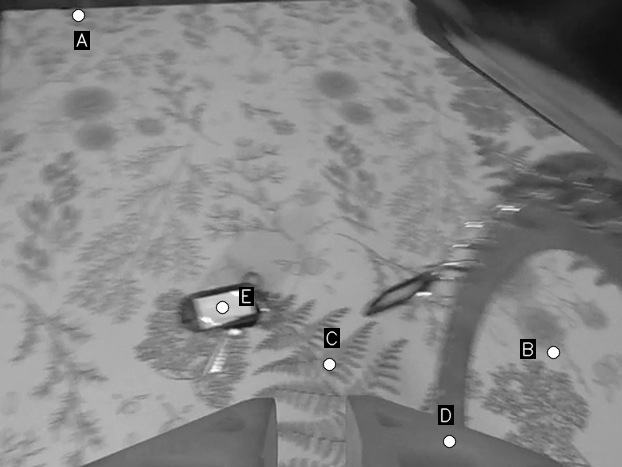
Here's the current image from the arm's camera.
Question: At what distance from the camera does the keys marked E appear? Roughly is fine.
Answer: ~11 in

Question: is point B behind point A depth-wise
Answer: no

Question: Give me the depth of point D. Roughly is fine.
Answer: ~3 in

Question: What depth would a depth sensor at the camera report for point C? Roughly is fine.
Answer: ~11 in

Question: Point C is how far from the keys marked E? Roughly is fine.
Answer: ~3 in

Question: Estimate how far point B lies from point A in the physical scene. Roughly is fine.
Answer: ~19 in

